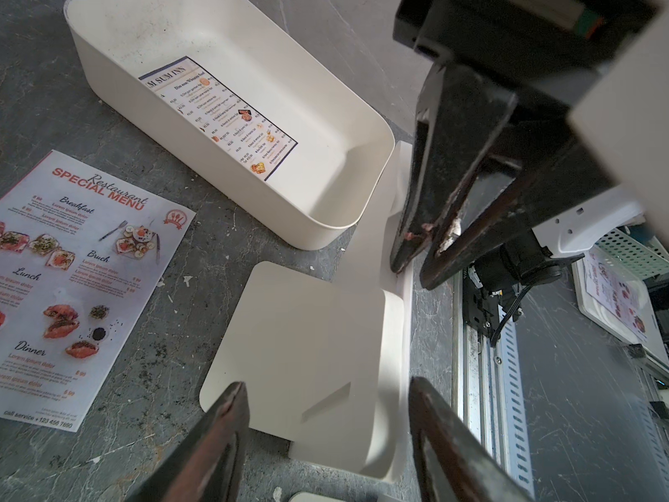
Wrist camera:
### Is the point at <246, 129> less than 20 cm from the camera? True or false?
false

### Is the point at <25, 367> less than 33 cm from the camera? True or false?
true

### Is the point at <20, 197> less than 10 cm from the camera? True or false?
false

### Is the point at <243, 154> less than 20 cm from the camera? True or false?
false

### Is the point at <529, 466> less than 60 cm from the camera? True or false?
true

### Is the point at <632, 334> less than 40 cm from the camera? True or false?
false

